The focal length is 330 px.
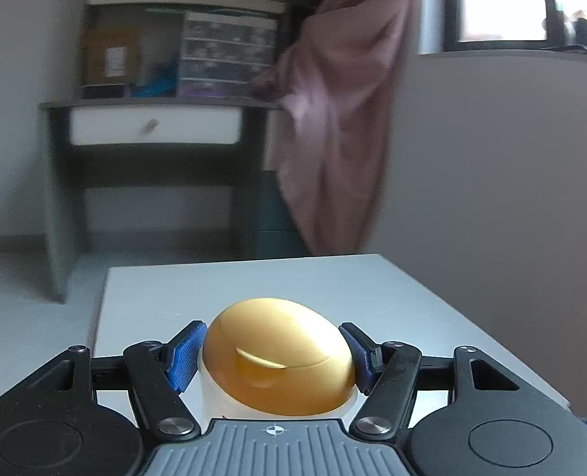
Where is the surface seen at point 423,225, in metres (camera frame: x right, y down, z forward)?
(0.400, -0.040, 0.986)

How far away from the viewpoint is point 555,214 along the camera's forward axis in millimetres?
573

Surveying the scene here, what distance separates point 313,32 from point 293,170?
1.825ft

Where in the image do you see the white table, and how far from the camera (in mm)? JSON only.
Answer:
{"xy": [324, 288], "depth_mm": 427}

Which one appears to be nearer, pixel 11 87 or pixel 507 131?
pixel 507 131

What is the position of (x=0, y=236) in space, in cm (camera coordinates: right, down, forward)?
(-149.7, -2.6, 124.4)

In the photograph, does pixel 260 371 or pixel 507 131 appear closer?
pixel 260 371

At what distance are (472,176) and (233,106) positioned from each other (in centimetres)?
74.2

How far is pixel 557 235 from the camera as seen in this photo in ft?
1.875

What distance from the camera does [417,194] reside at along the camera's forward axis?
100.3cm

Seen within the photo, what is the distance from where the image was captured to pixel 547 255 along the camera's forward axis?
0.596m

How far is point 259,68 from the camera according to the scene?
124.5 centimetres

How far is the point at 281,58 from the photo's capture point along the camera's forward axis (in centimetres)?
121.1

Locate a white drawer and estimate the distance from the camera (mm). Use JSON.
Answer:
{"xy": [155, 127], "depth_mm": 950}

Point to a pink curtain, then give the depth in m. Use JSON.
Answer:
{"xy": [347, 96], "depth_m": 1.074}

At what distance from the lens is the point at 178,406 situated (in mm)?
67

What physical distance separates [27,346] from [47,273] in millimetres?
521

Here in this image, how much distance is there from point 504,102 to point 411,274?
60.6 centimetres

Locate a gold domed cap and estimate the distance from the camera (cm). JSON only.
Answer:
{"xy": [280, 357], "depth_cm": 10.2}

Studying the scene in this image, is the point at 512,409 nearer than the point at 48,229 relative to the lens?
Yes

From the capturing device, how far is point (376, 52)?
98.2cm
